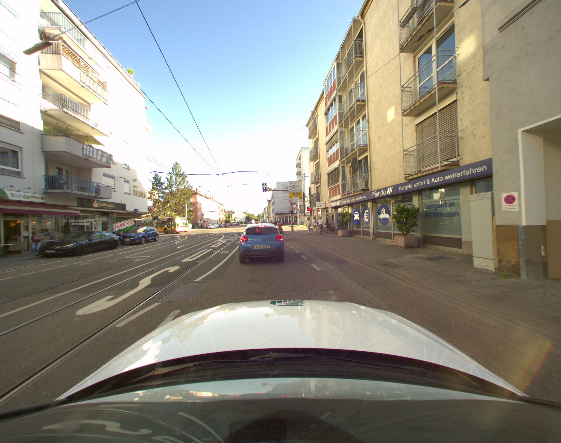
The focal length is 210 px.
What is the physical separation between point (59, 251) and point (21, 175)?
6089 millimetres

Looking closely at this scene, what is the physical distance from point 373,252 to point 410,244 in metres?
1.71

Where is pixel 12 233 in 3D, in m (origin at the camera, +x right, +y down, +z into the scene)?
(-19.89, 0.94, 15.32)

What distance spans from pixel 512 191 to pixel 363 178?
952 centimetres

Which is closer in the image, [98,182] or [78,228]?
[98,182]

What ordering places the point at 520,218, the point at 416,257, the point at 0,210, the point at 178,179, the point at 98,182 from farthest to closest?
the point at 178,179 > the point at 98,182 > the point at 0,210 > the point at 416,257 > the point at 520,218

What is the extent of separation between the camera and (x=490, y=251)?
509cm

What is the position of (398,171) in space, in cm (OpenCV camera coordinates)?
(564, -237, 1039)

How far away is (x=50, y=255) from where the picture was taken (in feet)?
38.6

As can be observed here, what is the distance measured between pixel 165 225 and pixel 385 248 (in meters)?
37.2

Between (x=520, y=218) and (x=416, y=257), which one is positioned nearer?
(x=520, y=218)

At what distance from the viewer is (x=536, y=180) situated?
4.41 meters

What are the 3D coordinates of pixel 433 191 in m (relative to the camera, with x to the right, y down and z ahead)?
(6.82, -1.32, 9.62)

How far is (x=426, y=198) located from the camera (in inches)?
362

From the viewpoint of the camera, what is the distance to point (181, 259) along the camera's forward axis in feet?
29.9

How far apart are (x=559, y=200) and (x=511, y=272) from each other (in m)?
1.81

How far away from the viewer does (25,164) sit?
13228 mm

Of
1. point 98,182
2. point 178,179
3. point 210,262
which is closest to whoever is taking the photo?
point 210,262

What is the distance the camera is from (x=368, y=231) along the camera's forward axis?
1370 cm

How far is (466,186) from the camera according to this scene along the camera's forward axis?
6986 millimetres

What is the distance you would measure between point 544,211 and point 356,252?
5.27 meters

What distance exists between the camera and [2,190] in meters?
11.9

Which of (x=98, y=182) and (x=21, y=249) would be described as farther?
(x=98, y=182)
